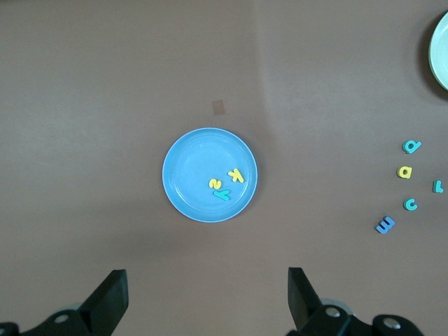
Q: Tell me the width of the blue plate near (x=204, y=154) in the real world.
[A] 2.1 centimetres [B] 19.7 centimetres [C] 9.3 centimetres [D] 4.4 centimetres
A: [B]
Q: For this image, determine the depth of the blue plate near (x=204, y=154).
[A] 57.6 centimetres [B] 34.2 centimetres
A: [A]
